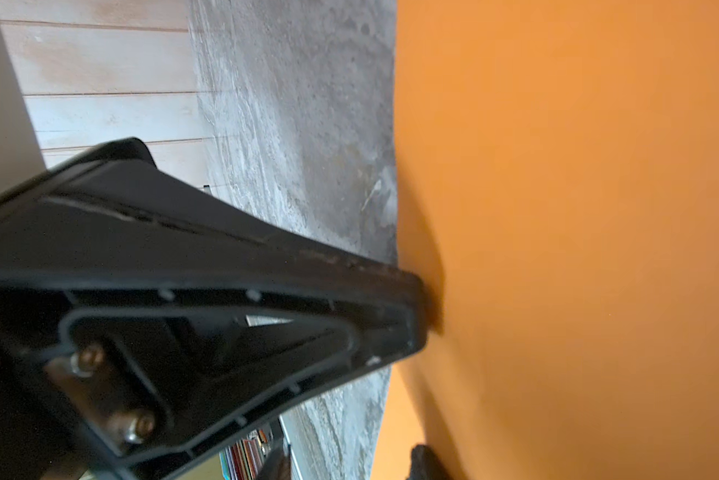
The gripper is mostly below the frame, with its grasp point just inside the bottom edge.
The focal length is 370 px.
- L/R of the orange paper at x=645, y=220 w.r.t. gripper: right
